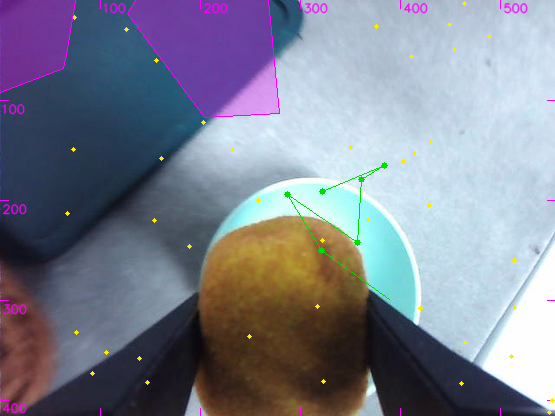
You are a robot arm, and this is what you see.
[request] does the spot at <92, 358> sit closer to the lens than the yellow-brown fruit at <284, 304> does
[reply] no
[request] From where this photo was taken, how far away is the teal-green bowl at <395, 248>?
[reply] 0.235 metres
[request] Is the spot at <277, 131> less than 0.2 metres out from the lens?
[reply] no
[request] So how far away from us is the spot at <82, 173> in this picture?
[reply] 0.253 metres
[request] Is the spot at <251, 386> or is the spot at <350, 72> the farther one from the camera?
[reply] the spot at <350, 72>
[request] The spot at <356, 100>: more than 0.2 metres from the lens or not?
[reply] yes
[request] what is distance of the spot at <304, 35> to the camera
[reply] 0.311 metres
